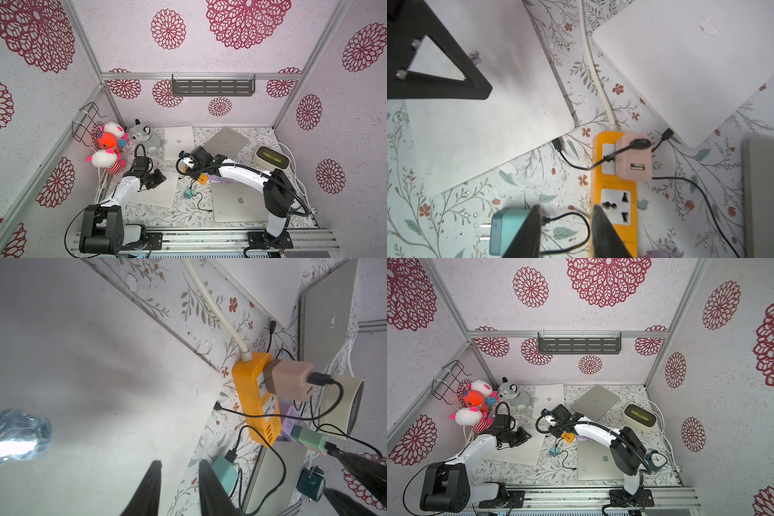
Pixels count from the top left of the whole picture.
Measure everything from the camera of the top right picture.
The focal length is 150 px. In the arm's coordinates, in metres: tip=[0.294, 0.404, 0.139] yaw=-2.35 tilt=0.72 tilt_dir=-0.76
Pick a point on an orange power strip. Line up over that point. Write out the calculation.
Orange power strip: at (612, 183)
Going straight down, the gripper lands at: (568, 191)
Gap right in the picture ≈ 0.052 m
Gap up in the picture ≈ 0.012 m
Picture right, in the arm's axes = (cos(yaw), sin(yaw)) = (cos(-2.35), sin(-2.35)) = (-0.703, -0.711)
Picture up, in the arm's axes = (-sin(yaw), cos(yaw)) = (0.711, -0.703)
Move = gap right · picture right + gap up · picture up = 0.052 · (-0.703, -0.711) + 0.012 · (0.711, -0.703) = (-0.028, -0.045) m
New position = tip + move = (0.294, 0.404) + (-0.028, -0.045) = (0.266, 0.359) m
Length of the move = √((-0.028)² + (-0.045)²) = 0.053 m
Lined up already (within 0.02 m)? 0.053 ≥ 0.02, so no
